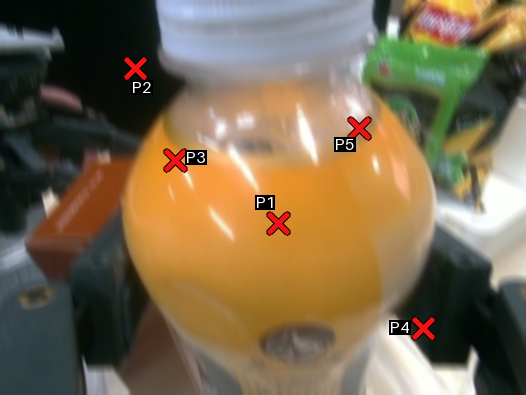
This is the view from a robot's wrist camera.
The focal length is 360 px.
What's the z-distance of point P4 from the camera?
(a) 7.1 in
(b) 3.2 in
(b)
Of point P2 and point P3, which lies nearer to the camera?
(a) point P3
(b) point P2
(a)
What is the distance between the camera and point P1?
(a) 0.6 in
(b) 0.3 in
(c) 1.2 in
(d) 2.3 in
(d)
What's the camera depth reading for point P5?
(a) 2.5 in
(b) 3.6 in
(a)
